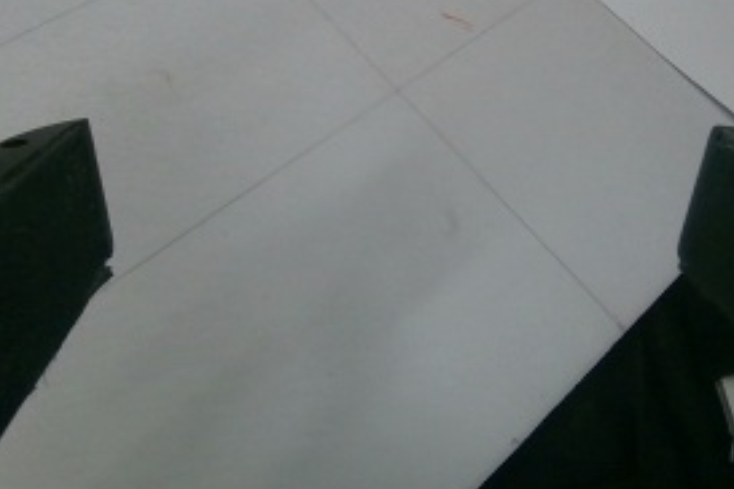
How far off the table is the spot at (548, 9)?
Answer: 0.0 centimeters
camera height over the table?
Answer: 16.5 centimeters
